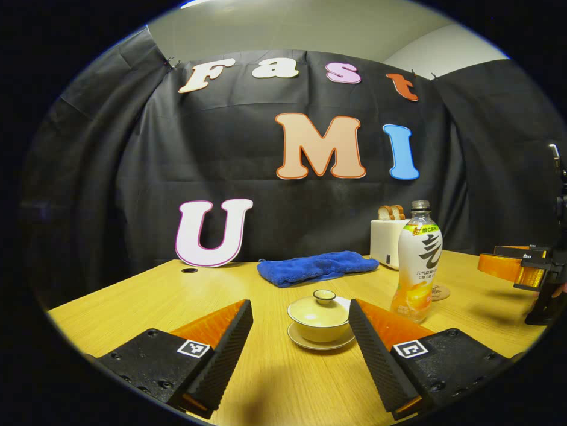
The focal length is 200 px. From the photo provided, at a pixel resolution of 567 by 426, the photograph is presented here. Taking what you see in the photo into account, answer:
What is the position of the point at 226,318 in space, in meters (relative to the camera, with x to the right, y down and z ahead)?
(-0.039, 0.077, 0.105)

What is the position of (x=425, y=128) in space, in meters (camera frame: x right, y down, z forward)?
(0.726, -0.515, 0.711)

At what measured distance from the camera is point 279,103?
2.274 feet

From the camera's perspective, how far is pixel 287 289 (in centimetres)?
39.0

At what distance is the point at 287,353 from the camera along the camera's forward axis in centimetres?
16.7

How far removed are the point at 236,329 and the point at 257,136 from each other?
0.72 m

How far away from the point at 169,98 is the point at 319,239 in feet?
3.31

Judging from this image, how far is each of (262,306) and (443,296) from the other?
33.6 cm

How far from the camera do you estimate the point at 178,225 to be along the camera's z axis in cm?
64.7

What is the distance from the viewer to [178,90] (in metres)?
0.67

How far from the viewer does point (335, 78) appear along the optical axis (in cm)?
71.0

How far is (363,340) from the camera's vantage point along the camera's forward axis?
0.09 meters

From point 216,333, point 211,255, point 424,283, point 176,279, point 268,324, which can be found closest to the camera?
point 216,333

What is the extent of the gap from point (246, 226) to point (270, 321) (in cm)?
47.0

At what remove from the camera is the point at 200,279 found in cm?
43.7

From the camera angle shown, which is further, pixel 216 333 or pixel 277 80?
pixel 277 80

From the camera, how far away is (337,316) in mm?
173

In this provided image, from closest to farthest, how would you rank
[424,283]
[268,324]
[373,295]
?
[424,283], [268,324], [373,295]

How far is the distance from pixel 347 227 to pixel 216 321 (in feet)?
2.18

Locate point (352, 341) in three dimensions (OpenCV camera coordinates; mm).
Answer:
(79, 176, 174)

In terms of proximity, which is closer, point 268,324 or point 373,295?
point 268,324

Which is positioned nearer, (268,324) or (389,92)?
(268,324)

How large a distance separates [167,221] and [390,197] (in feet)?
2.91
